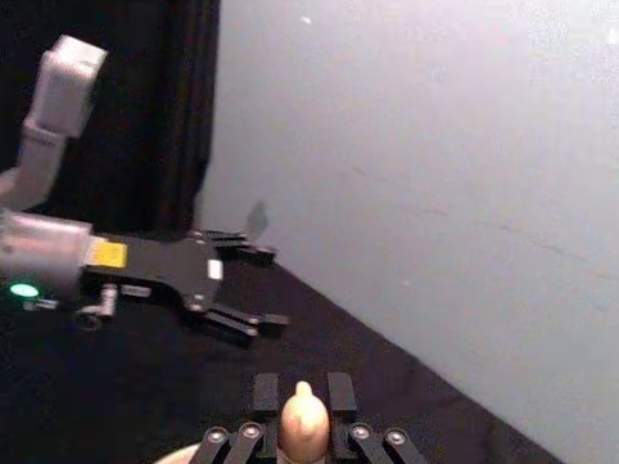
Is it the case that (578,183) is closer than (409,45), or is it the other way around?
(578,183)

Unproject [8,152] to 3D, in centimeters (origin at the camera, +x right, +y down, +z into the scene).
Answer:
(-51.7, -13.7, 83.2)

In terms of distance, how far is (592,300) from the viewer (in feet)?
1.450

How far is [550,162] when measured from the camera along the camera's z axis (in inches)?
18.29

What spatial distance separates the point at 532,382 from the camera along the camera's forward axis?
486mm

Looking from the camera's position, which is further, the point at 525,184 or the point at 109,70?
the point at 109,70

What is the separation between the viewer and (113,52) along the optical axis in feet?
2.861

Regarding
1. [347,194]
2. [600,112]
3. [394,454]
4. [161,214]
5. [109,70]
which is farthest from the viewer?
[161,214]

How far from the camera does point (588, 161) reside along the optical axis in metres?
0.440

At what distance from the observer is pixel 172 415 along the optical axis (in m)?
0.418

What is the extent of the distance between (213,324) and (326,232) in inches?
14.89

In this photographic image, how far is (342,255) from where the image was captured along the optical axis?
2.255ft

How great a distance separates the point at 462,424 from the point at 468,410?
0.027m

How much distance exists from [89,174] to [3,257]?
647 mm

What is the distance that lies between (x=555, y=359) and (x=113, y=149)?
0.787m

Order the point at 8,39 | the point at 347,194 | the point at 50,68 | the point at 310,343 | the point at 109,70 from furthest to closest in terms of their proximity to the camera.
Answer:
the point at 109,70 > the point at 8,39 > the point at 347,194 > the point at 310,343 > the point at 50,68

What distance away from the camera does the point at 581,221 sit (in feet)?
1.465

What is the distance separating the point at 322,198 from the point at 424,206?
0.580 feet

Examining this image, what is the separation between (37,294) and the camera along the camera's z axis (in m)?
0.331

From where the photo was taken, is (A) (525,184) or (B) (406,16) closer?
(A) (525,184)

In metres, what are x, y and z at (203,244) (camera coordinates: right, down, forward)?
(-0.084, 0.010, 0.394)

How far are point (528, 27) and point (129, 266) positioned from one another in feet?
1.346

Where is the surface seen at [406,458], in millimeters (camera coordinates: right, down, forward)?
(24, 57, 128)
